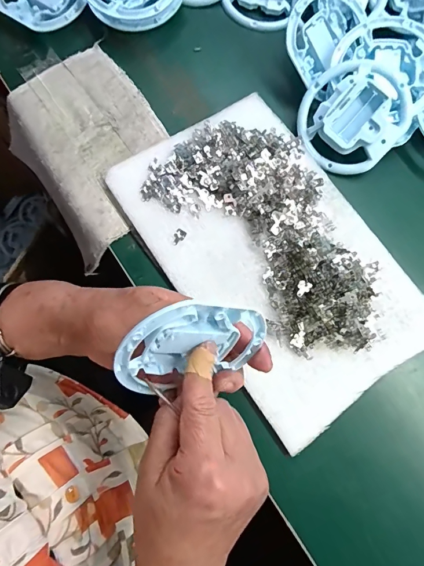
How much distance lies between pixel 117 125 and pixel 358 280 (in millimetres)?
287

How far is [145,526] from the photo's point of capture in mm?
221

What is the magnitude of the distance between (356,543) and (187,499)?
20.3 centimetres

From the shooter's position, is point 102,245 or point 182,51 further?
point 182,51

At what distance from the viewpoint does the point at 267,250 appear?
34.6 cm

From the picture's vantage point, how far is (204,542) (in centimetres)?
21.7

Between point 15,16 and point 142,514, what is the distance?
0.51 meters

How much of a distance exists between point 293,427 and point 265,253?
0.16m

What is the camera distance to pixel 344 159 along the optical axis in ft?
1.25

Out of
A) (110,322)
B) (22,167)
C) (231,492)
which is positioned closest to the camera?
(231,492)

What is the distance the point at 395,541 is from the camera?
316 mm

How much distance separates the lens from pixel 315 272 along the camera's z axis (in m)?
0.33

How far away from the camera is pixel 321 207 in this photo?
35.4 centimetres

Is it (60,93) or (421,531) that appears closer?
(421,531)

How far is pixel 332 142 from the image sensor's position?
1.187 ft

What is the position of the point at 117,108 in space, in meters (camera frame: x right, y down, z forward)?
(-0.100, -0.185, 0.386)

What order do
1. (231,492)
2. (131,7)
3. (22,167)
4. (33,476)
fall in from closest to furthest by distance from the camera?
(231,492), (33,476), (131,7), (22,167)

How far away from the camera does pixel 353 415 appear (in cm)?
32.4

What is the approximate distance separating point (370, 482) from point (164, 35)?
0.50 metres

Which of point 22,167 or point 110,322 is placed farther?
point 22,167

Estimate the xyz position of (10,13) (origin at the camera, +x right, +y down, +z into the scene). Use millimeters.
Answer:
(-225, -301, 408)

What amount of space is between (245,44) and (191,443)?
426 mm

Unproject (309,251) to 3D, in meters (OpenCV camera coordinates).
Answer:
(0.090, -0.029, 0.339)
